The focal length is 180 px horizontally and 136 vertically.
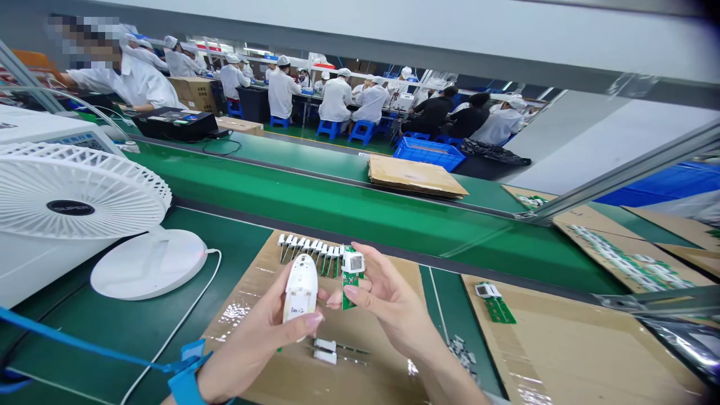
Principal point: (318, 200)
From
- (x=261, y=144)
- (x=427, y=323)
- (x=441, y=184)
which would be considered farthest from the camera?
(x=261, y=144)

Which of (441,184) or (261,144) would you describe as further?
(261,144)

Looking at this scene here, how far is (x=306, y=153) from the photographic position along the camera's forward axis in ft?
3.215

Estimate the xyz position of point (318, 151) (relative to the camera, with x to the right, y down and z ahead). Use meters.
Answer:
(-0.001, -0.383, 1.034)

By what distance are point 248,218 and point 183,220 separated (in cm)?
18.4

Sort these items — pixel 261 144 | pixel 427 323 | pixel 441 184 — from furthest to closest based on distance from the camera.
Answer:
pixel 261 144
pixel 441 184
pixel 427 323

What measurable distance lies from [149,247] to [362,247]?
1.434 ft

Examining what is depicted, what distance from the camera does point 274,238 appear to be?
41.2cm

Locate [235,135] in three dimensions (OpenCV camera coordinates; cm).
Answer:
(-49.9, -51.5, 105.2)

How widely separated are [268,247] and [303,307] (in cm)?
21.1

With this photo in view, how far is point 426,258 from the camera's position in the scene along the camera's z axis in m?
0.442

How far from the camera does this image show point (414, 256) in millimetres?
439

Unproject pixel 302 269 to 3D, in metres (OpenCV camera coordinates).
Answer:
(-0.023, 0.130, 0.249)

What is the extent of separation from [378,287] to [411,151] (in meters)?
1.891

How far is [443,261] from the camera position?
445 millimetres

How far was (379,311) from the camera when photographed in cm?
17.8

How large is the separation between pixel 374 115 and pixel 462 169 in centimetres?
205.1

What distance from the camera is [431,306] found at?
34.9 centimetres

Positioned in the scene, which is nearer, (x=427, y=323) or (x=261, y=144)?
(x=427, y=323)

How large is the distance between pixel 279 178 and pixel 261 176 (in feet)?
0.225

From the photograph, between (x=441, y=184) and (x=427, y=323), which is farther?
(x=441, y=184)

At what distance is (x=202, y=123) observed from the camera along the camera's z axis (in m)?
0.861

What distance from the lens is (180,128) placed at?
0.784m
